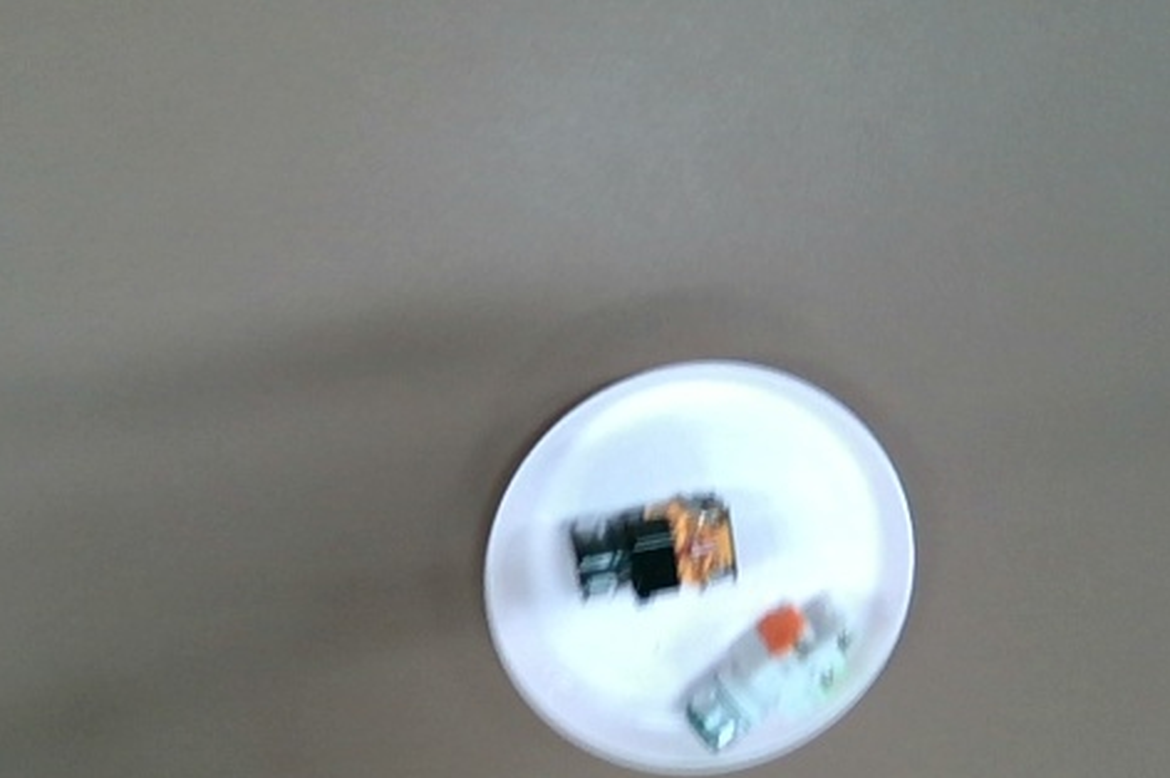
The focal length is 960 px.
Operator: Would the white plate make it through a 38cm-wide passage? Yes or no?
Robot: Yes
Operator: What depth does the camera see the white plate at?
Robot: 40.8cm or so.
